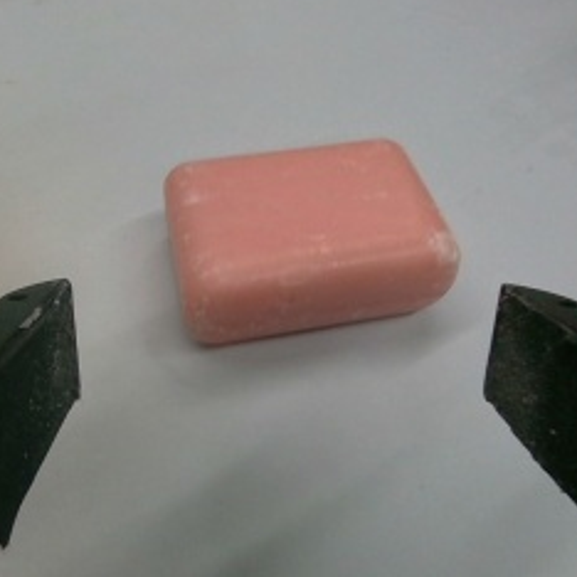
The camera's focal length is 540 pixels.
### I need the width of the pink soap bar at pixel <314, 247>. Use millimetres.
roughly 52 millimetres

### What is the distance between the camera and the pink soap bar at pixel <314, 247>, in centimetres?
roughly 13.9 centimetres

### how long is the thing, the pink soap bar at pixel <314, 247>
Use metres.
roughly 0.073 metres

